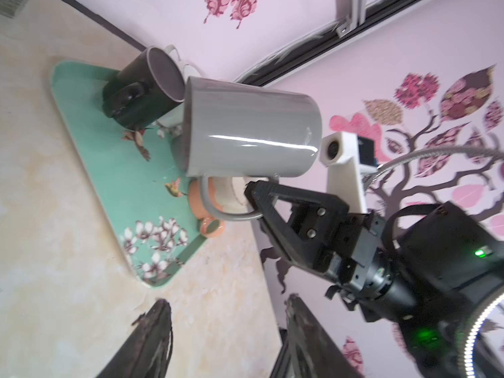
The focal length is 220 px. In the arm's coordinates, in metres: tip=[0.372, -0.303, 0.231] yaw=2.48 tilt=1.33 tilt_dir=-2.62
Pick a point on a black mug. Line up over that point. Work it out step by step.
Black mug: at (144, 86)
Going straight down, the gripper lands at: (5, 342)
Error right in the picture ≈ -0.008 m (measured in the arm's xy plane; from this camera angle, the point appears right of the landing spot)
Error up in the picture ≈ 0.258 m
Picture right, in the arm's axes = (cos(yaw), sin(yaw)) = (cos(2.48), sin(2.48)) = (-0.789, 0.614)
Picture up, in the arm's axes = (-sin(yaw), cos(yaw)) = (-0.614, -0.789)
Move = error right × picture right + error up × picture up = -0.008 × (-0.789, 0.614) + 0.258 × (-0.614, -0.789) = (-0.152, -0.208) m
Goal = tip + move = (0.372, -0.303) + (-0.152, -0.208) = (0.220, -0.511) m
Distance to move = √((-0.152)² + (-0.208)²) = 0.258 m
Already lined up (within 0.02 m)? 0.258 ≥ 0.02, so no
